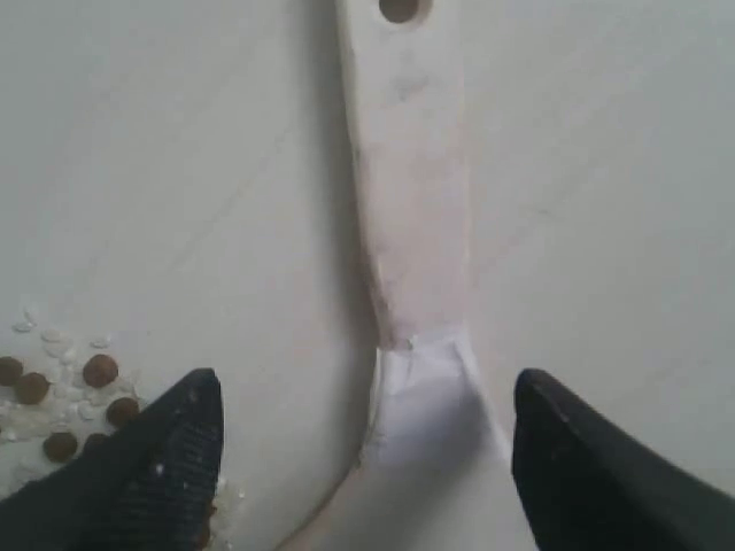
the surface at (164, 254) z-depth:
0.146 meters
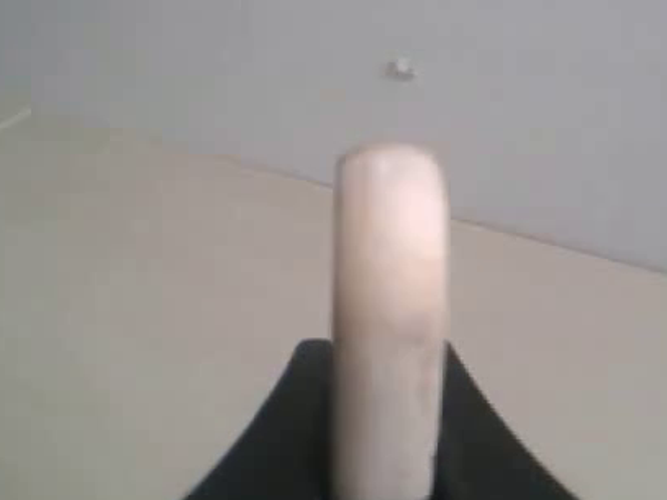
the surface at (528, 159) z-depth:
0.555 meters
